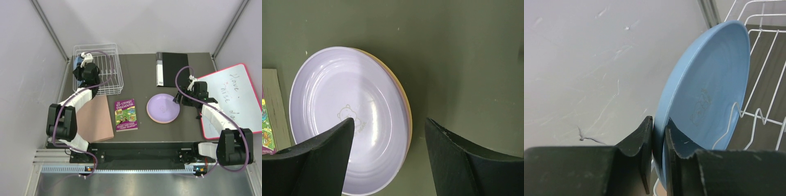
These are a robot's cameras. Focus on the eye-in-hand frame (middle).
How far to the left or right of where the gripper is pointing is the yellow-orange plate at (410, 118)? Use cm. Maybe 2.4cm right.
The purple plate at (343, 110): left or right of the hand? Left, I think.
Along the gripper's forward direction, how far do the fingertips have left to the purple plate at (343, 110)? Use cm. 5.8cm from the fingertips.
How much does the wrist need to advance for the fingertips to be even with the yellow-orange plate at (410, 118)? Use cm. 2.3cm forward.
